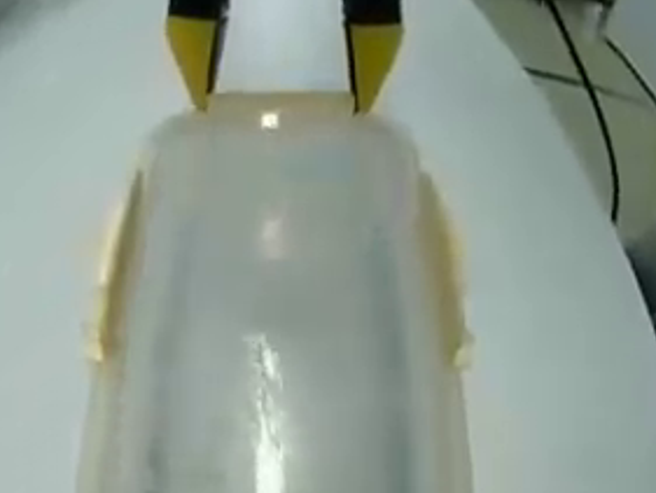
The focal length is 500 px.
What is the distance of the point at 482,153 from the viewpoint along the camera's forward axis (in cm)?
31.8

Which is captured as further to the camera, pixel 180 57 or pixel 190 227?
pixel 190 227

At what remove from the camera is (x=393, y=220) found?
22.1 centimetres

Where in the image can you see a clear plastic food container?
(276, 356)

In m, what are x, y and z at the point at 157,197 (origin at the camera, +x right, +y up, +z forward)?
(-0.074, 0.024, 0.209)

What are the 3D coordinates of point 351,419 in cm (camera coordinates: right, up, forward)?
(1.0, -6.5, 17.9)

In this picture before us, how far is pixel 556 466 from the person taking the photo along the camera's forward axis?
7.71 inches

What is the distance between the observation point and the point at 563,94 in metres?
1.923

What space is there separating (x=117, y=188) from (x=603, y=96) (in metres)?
2.396

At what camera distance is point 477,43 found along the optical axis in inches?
16.58

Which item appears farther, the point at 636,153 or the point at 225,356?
the point at 636,153

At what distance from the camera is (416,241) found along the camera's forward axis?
8.55 inches

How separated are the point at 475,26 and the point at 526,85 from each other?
0.100 meters

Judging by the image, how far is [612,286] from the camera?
265 millimetres

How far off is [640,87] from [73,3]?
108.32 inches

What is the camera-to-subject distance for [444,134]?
325 mm

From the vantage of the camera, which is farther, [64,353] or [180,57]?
[64,353]

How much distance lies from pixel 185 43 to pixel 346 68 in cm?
20.4
